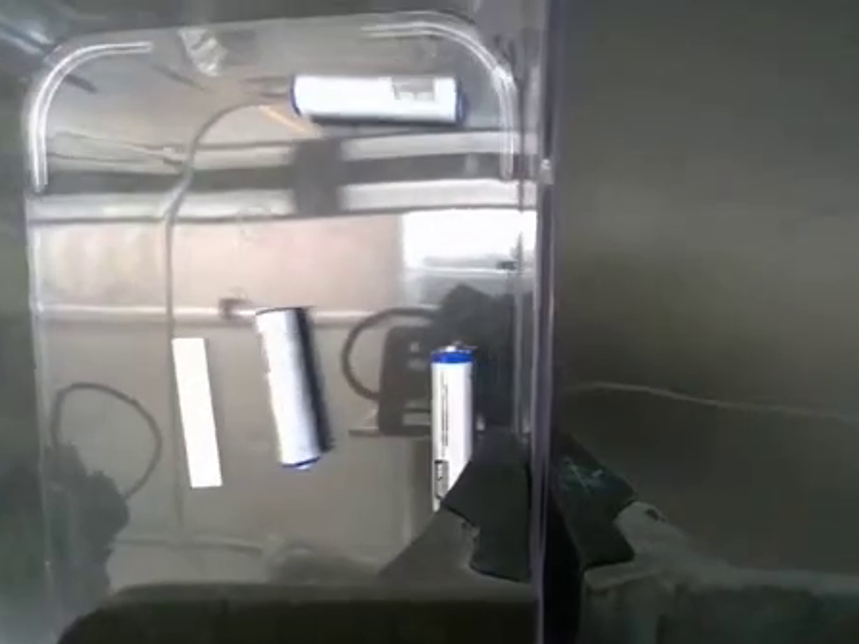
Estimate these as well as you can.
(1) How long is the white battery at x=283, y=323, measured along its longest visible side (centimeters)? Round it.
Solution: 4
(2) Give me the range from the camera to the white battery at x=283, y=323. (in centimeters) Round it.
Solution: 16
